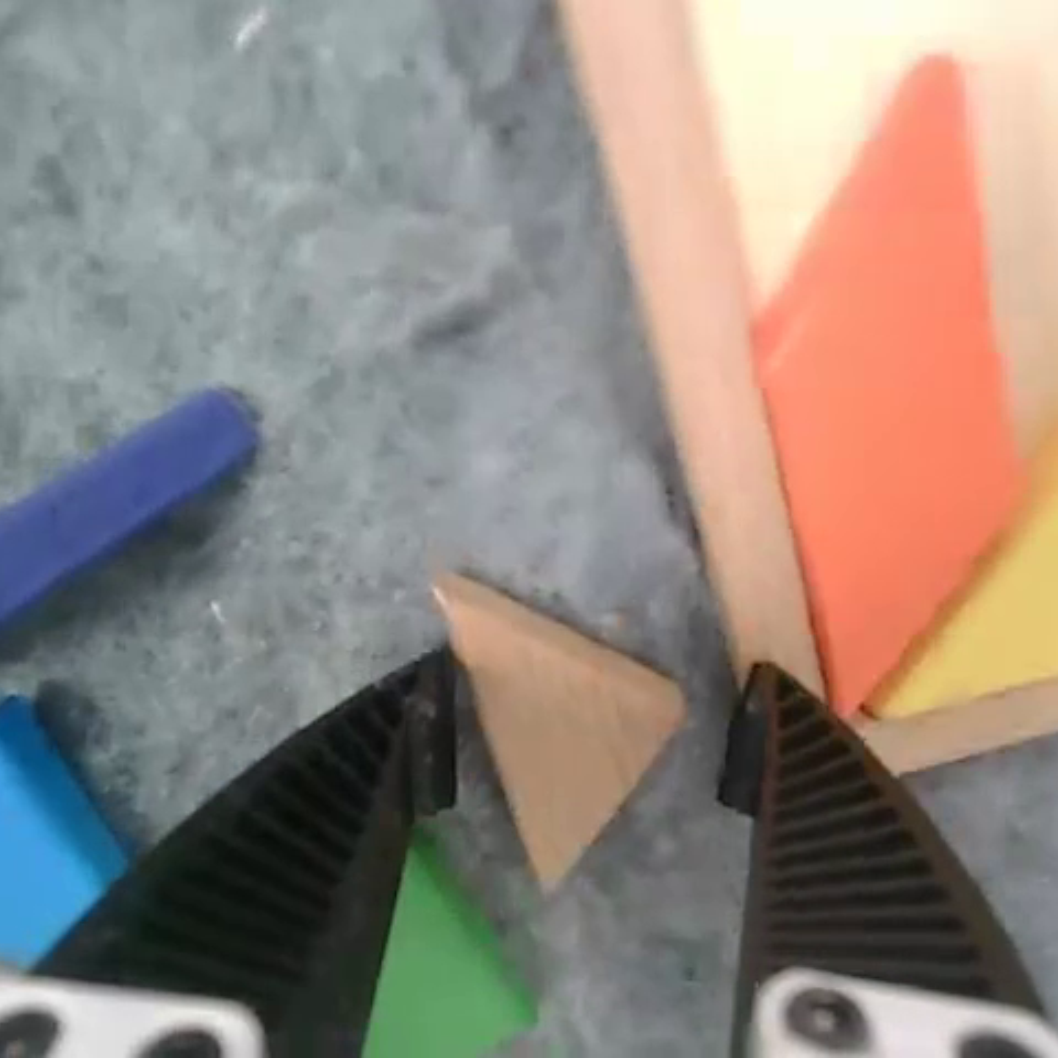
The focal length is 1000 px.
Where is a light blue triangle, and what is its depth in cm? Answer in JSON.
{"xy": [1, 849], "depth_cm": 12.1}
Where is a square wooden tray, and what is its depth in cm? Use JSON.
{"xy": [679, 329], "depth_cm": 10.6}
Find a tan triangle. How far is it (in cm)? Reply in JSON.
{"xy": [567, 724], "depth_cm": 12.0}
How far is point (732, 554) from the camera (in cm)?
11.6
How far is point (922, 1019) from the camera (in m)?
0.072
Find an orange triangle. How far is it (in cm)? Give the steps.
Position in the image: (884, 474)
Opposite edges: (766, 401), (1001, 366)
Size in the image = √((1001 − 766)² + (401 − 366)²) = 238 px
Real size ≈ 2.7 cm
Depth = focal length × real size ÷ size in the image = 1000 × 2.7 ÷ 238 = 11.3 cm
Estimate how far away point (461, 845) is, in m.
0.138
